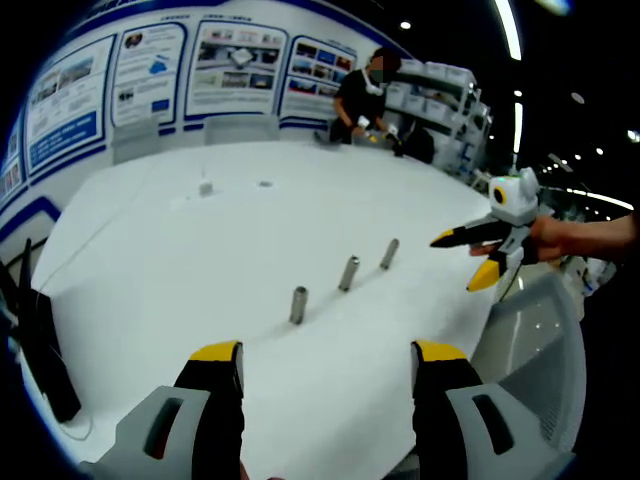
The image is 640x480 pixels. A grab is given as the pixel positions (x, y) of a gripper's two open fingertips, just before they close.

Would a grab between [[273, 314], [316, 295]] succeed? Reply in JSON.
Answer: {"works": true}

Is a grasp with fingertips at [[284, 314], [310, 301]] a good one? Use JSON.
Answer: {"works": true}

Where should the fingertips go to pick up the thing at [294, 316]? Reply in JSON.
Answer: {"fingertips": [[281, 304], [314, 310]]}

